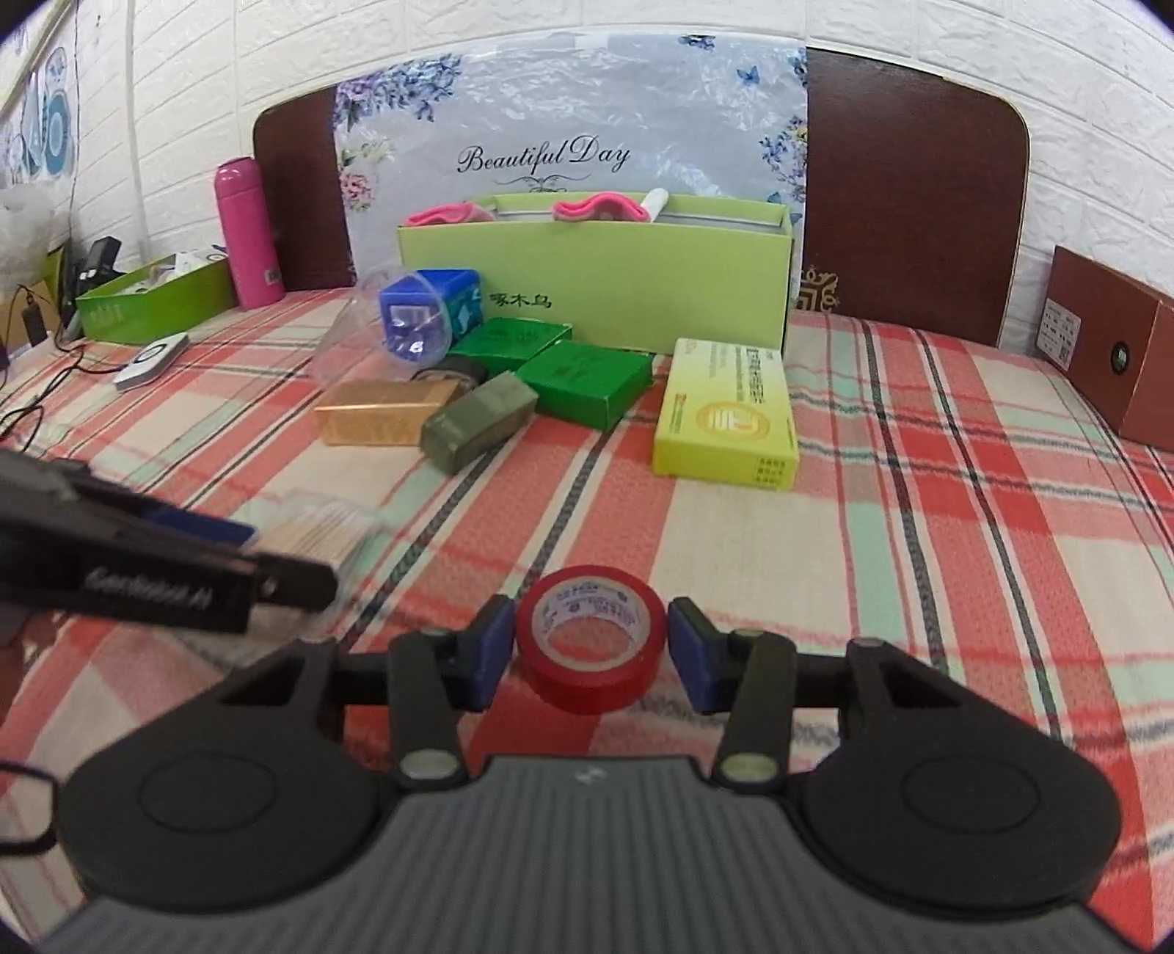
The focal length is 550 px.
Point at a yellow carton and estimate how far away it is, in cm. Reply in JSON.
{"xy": [727, 425], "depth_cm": 25.2}
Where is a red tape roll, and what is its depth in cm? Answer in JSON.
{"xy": [609, 594], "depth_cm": 15.1}
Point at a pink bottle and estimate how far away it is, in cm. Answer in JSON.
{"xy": [238, 180], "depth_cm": 48.2}
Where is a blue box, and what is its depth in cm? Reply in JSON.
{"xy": [458, 286], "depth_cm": 34.0}
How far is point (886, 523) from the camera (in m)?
0.22
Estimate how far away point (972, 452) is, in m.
0.26
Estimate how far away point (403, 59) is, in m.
0.44
